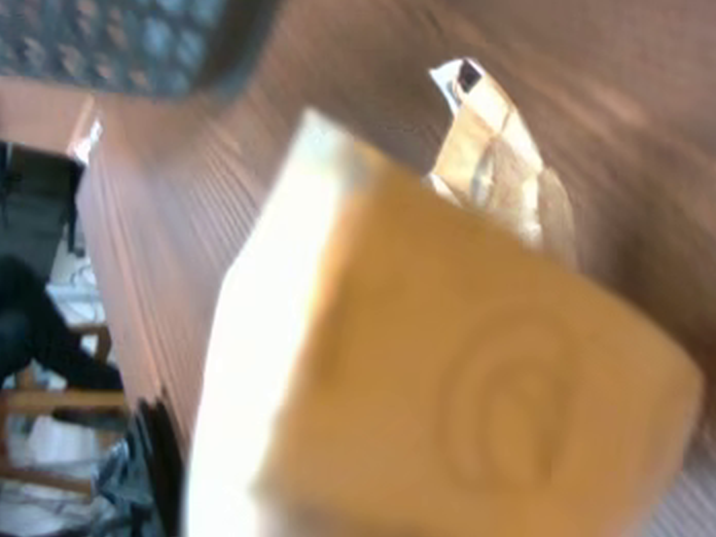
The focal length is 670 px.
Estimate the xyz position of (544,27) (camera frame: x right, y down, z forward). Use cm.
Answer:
(7.8, -10.0, 26.9)

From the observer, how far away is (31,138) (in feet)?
2.85

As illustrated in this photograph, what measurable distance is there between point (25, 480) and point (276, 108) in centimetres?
177.4

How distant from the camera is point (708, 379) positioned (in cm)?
19.7

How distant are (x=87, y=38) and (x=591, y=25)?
31.3cm

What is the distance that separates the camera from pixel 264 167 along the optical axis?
1.496 ft

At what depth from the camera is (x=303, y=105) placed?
0.42 metres

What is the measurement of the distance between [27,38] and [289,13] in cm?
16.2

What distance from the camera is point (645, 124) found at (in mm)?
226

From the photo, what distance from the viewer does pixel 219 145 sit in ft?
1.71

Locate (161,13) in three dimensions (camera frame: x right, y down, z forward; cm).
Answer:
(-12.3, -16.1, 42.7)

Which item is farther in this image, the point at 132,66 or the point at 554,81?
the point at 132,66

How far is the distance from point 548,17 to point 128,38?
0.915 ft

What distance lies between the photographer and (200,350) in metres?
0.50

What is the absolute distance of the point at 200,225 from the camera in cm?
53.1

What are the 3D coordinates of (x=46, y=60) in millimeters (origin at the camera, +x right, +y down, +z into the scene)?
(-192, -129, 424)

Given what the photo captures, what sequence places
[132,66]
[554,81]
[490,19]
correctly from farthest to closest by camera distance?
1. [132,66]
2. [490,19]
3. [554,81]

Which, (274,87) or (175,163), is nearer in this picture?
(274,87)

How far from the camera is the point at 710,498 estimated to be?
0.634 ft

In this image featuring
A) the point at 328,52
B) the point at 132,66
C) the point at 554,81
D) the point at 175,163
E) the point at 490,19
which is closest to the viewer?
the point at 554,81

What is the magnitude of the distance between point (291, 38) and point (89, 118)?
0.51m

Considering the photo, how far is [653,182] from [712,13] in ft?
0.19
